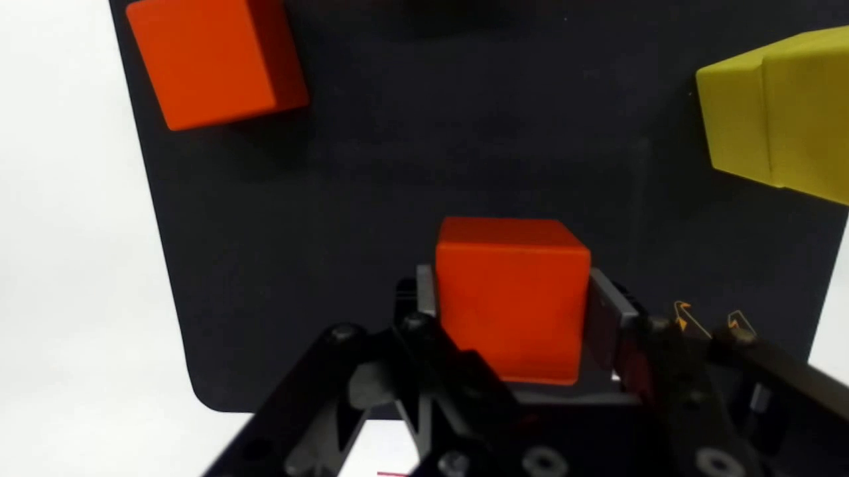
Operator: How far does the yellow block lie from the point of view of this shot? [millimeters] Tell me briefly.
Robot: Roughly 175 mm from the viewpoint.
